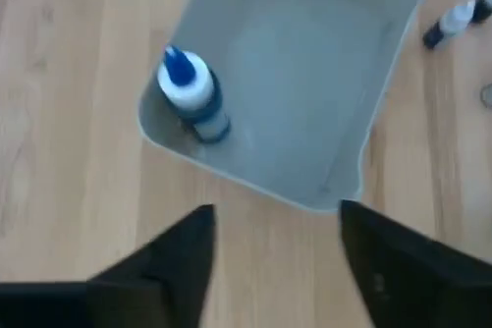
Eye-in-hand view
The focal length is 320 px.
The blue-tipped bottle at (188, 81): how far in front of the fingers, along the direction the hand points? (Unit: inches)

approx. 3.0 inches

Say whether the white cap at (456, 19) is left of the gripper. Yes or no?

no

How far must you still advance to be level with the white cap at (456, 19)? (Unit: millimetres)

approx. 162 millimetres

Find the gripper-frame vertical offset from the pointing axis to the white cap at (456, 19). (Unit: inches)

2.8 inches up

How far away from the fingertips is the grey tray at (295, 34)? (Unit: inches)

approx. 8.2 inches

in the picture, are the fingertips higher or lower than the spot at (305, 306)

higher

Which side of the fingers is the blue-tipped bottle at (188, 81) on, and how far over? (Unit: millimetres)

41 millimetres left

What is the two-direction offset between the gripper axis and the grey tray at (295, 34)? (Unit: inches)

1.2 inches right, 2.3 inches up

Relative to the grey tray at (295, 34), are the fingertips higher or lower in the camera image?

lower

